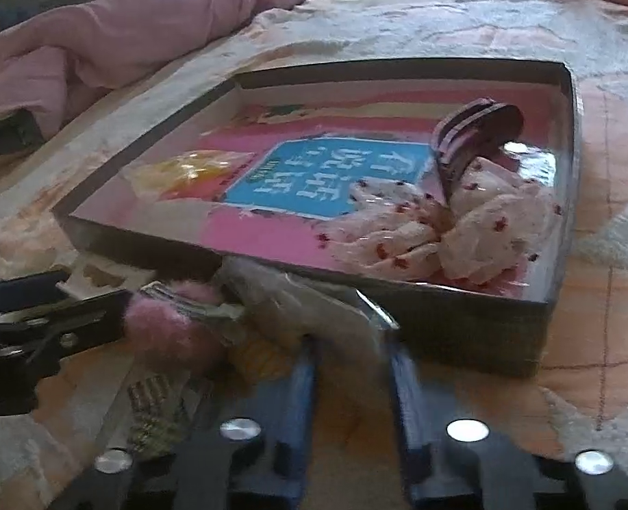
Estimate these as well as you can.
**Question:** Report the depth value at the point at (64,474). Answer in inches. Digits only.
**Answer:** 5.3

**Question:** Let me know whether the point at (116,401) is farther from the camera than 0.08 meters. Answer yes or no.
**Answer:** Yes

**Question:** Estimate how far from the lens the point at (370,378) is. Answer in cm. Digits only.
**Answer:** 11.2

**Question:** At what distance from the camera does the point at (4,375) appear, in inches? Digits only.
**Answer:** 4.1

